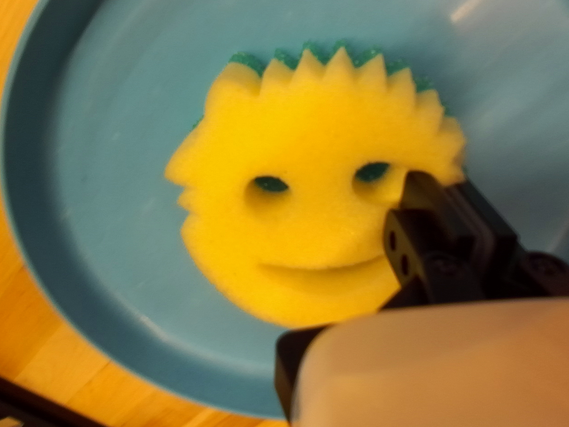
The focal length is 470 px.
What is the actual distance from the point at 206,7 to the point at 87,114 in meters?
0.064

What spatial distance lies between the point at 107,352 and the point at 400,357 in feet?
0.638

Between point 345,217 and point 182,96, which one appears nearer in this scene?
point 345,217

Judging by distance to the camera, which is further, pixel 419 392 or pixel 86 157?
pixel 86 157

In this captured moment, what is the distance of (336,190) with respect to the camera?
0.509ft

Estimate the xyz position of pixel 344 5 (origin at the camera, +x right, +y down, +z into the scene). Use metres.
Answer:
(0.020, -0.071, 0.164)

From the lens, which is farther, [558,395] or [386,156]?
[386,156]

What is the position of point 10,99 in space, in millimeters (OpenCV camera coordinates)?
(-94, -39, 155)

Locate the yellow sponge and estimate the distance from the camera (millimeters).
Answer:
(311, 141), 147 millimeters

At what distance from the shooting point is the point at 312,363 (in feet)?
0.248

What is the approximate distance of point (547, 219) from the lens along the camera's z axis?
21.5 centimetres

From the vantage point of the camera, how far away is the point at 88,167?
195 millimetres

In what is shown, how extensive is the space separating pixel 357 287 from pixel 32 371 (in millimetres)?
219

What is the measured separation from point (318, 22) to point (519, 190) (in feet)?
0.363

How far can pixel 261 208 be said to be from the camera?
0.163 metres

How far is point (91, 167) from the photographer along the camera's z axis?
0.195 meters

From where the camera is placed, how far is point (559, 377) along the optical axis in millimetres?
70

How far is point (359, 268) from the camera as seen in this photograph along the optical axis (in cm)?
17.7
